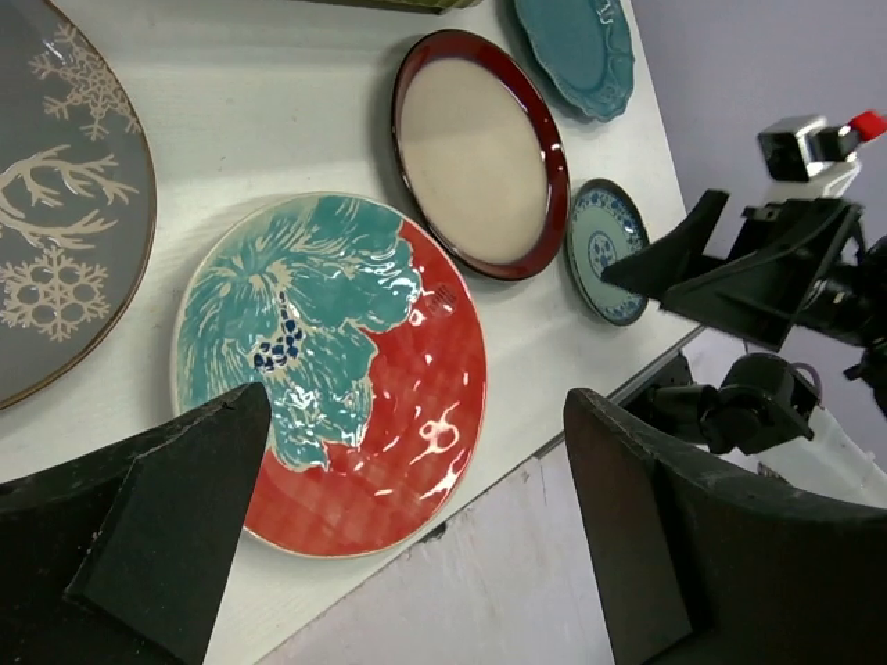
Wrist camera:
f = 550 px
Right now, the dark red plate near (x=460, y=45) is 15.0 inches from the gripper tips.
